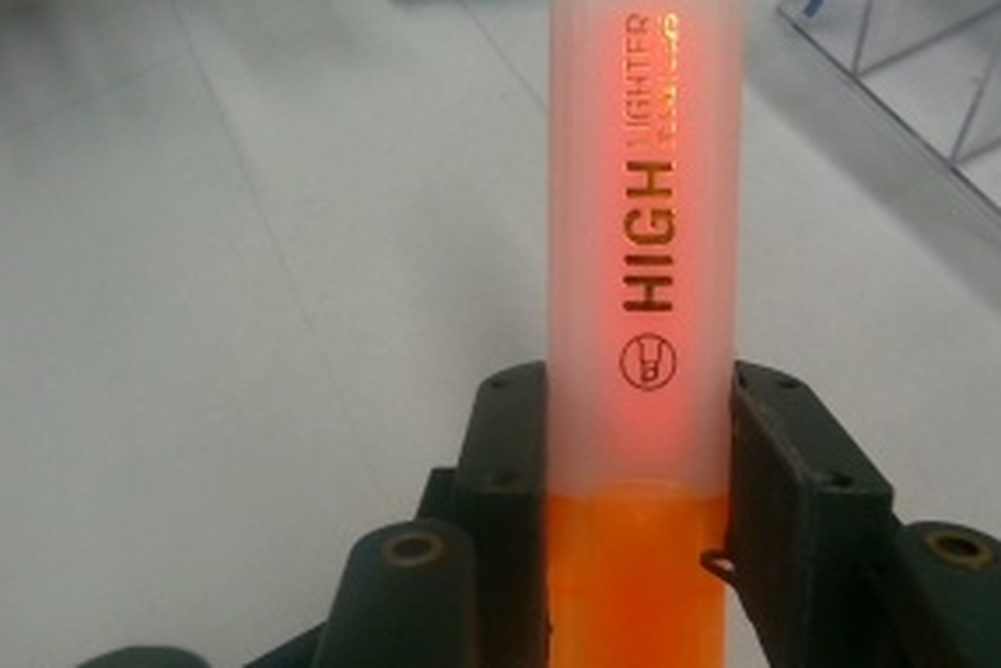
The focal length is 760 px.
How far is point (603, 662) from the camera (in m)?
0.082
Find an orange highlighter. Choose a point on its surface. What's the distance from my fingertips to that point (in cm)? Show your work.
Where the fingertips would meet: at (629, 427), depth ≈ 11.2 cm
Orange highlighter: at (645, 19), depth ≈ 7.8 cm
Ahead = object depth − fingertip depth = 7.8 − 11.2 = -3.4 cm
Right of the fingertips ≈ -0.1 cm
Down from the fingertips ≈ -4.4 cm
Total distance = √(ahead² + right² + down²) = √((-3.4)² + (-0.1)² + (-4.4)²) = 5.6 cm
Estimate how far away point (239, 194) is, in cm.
23.8
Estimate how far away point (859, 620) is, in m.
0.072
